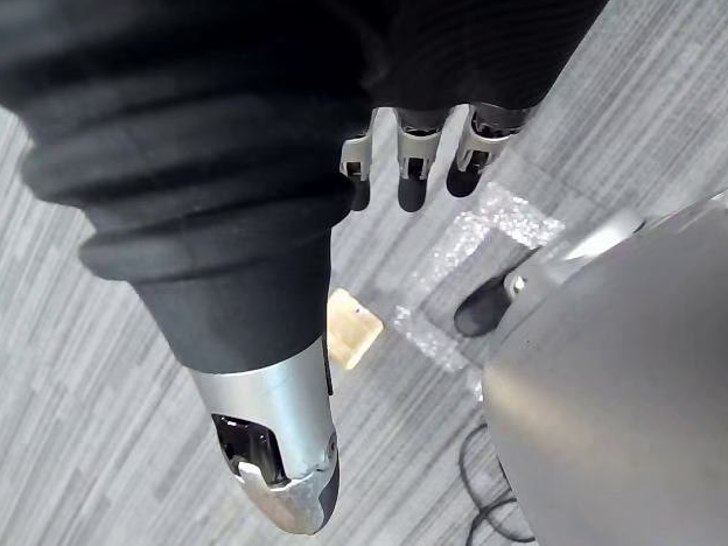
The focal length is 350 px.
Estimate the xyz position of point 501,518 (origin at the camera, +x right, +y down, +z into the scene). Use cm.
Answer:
(22.5, 40.3, 57.0)

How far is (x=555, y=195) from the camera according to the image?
0.551 meters

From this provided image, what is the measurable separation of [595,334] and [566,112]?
545mm

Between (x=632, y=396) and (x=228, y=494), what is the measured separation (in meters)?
0.815

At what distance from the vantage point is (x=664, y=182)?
51.5 centimetres

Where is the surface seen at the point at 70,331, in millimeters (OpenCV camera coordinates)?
(-721, 144, 834)

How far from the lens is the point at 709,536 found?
3.02 inches

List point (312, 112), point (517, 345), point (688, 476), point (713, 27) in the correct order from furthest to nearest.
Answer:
1. point (713, 27)
2. point (517, 345)
3. point (688, 476)
4. point (312, 112)

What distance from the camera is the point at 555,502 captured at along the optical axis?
0.118 m

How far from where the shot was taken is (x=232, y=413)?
53mm

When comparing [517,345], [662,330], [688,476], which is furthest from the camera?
[517,345]

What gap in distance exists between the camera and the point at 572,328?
0.450 feet

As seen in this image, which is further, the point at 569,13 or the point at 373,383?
the point at 373,383

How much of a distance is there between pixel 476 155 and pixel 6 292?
4.143 feet

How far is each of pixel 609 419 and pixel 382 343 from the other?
52.7 cm

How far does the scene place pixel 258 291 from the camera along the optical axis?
47 mm

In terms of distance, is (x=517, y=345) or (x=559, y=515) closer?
(x=559, y=515)

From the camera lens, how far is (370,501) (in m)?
0.626

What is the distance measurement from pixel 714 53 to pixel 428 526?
837mm

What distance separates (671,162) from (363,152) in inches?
22.77

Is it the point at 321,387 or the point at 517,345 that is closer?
the point at 321,387

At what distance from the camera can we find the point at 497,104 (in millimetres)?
99

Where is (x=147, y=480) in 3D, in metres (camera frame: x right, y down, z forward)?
(-0.488, 0.468, 0.759)
